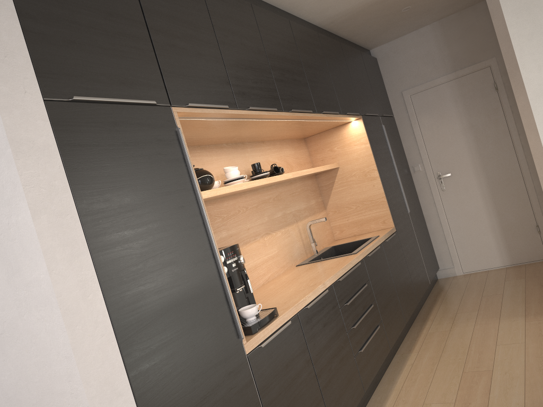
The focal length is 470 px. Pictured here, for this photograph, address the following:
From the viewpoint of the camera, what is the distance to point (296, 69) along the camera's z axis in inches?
127

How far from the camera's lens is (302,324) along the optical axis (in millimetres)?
2426

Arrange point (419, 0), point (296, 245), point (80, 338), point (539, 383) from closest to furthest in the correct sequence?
1. point (80, 338)
2. point (539, 383)
3. point (296, 245)
4. point (419, 0)

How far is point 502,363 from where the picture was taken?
2.95 metres

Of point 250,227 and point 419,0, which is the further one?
point 419,0

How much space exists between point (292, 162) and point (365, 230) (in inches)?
36.9

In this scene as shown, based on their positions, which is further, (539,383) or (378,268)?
(378,268)

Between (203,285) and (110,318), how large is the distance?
18.2 inches

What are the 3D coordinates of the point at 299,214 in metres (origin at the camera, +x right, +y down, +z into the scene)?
(0.24, 0.10, 4.03)

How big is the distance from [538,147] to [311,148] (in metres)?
1.92

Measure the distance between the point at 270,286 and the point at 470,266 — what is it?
2.96m

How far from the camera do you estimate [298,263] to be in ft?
12.4

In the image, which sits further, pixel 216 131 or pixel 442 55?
pixel 442 55

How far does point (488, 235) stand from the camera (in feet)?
16.5

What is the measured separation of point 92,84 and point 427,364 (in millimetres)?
2797

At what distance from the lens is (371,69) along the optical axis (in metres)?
4.96

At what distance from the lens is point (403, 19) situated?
4.52m

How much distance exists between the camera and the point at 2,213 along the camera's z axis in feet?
4.51

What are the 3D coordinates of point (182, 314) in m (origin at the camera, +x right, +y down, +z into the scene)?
(-0.33, 0.41, 1.72)

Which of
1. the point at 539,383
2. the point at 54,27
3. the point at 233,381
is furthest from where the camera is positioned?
the point at 539,383

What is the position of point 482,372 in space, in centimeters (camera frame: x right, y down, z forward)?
(131, 105, 292)

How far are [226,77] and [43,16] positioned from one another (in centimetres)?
102

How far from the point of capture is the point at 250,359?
1986 millimetres
